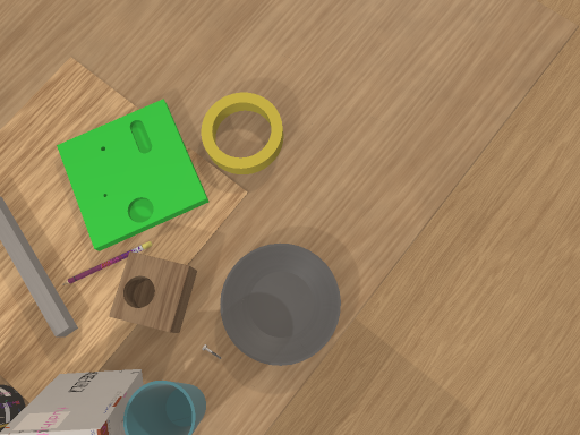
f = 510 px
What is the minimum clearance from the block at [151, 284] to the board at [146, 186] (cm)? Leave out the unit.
3

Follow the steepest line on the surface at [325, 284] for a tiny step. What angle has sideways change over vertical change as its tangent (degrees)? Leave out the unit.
51

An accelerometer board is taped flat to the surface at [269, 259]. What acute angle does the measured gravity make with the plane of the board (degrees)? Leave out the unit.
52

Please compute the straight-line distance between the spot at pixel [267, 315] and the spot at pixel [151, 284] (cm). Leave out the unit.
15

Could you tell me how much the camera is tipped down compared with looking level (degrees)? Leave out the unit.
76

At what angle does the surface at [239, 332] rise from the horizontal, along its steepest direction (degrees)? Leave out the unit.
39

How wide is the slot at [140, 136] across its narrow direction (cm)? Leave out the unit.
2

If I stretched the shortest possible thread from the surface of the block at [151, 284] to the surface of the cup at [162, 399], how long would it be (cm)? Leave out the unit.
5

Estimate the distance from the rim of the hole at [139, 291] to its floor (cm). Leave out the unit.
4

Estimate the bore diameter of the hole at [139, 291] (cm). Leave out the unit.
4

